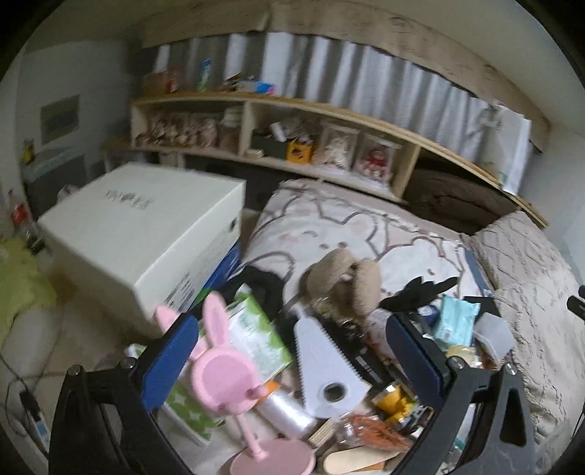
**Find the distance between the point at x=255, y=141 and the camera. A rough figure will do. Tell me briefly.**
The camera sees the point at x=255, y=141 at a depth of 89 cm.

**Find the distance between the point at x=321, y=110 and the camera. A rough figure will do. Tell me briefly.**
The camera sees the point at x=321, y=110 at a depth of 71 cm.

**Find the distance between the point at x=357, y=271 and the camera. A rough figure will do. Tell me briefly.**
The camera sees the point at x=357, y=271 at a depth of 35 cm.

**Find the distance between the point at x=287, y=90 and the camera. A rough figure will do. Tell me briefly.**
The camera sees the point at x=287, y=90 at a depth of 94 cm.

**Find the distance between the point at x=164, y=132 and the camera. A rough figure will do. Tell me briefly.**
The camera sees the point at x=164, y=132 at a depth of 93 cm.

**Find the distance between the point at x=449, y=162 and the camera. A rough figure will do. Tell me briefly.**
The camera sees the point at x=449, y=162 at a depth of 77 cm.

